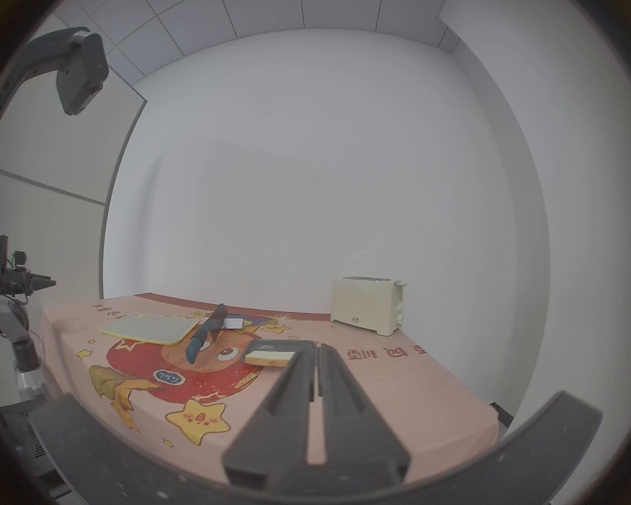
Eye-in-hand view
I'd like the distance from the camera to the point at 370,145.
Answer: Looks like 29.2 inches.
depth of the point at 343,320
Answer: 22.3 inches.
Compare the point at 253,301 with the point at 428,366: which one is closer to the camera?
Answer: I'd say the point at 428,366.
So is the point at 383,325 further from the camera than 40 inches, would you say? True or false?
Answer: false
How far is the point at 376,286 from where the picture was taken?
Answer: Roughly 19.9 inches.
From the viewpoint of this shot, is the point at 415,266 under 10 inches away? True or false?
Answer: false
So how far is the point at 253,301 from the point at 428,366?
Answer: They're about 25.9 inches apart.
